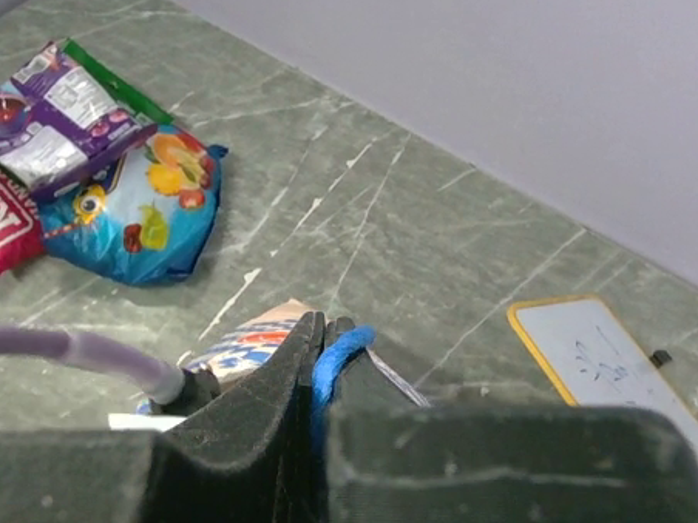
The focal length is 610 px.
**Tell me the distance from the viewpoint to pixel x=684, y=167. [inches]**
About 23.9 in from the camera.

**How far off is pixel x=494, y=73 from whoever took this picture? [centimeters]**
Somewhere near 65.5 cm.

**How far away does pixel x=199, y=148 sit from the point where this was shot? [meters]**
0.655 m.

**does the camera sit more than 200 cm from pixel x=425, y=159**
no

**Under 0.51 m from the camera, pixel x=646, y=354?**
no

